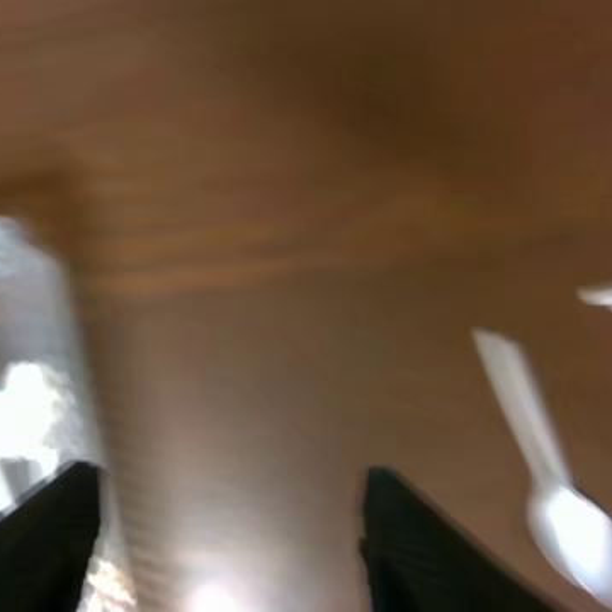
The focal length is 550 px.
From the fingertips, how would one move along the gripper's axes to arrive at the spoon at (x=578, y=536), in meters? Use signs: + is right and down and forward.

0.222, 0.208, 0.185

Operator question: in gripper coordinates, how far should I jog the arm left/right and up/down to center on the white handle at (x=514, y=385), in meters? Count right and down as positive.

0.185, 0.126

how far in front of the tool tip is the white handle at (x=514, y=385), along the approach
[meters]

0.234

